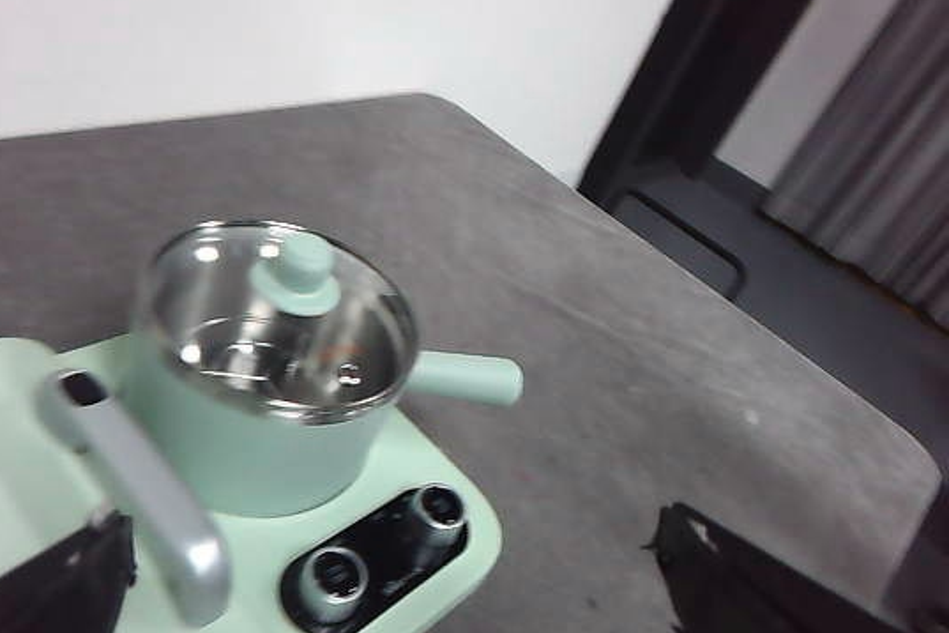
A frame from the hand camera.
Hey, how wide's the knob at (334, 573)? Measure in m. 0.03 meters.
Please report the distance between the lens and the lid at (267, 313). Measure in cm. 43 centimeters.
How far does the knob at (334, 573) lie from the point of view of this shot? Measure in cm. 41 centimeters.
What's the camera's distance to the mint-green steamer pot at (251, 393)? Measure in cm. 39 centimeters.
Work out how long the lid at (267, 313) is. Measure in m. 0.15 meters.
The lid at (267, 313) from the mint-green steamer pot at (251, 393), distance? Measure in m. 0.05 meters.
